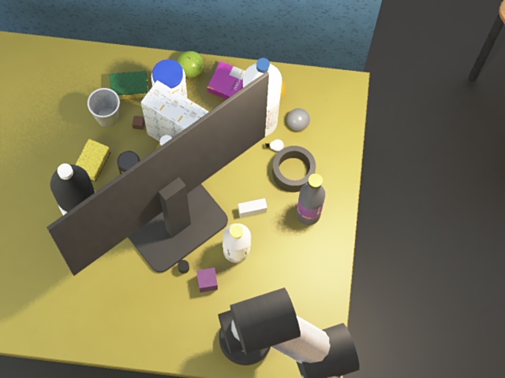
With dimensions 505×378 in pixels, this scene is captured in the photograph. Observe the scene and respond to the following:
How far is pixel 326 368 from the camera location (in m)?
1.887

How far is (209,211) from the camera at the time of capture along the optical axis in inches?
98.27

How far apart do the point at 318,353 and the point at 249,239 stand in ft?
1.783

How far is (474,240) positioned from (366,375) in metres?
0.548

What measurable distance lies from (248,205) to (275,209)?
0.248ft

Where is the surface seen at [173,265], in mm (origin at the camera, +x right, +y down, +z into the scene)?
(-187, 182, 2454)

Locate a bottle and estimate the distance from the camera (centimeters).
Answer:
(311, 201), 235.4 centimeters

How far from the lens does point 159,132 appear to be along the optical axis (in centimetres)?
250.4

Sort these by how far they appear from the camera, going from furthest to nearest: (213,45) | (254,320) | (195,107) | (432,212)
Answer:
(432,212) → (213,45) → (195,107) → (254,320)

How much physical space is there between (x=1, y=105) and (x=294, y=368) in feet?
3.195

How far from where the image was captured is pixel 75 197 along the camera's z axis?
88.87 inches

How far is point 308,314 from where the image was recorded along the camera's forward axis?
2424 mm

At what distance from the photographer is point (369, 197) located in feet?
10.740

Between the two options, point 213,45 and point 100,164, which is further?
point 213,45

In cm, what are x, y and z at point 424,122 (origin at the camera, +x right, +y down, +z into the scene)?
(55.5, -21.6, 336.5)

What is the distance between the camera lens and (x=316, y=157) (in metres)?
2.559

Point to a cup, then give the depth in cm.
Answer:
[104,106], 258.4 cm

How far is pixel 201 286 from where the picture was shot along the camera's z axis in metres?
2.399

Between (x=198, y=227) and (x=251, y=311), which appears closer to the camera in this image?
(x=251, y=311)
